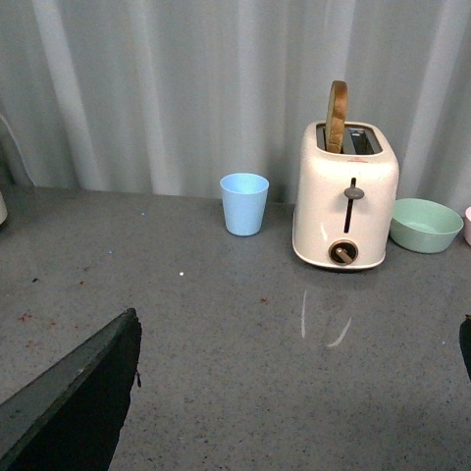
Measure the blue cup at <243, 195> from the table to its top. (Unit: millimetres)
87 millimeters.
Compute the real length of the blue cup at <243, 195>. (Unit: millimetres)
108 millimeters.
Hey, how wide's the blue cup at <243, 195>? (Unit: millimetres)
67 millimeters.
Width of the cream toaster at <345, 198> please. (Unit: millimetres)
126 millimeters.
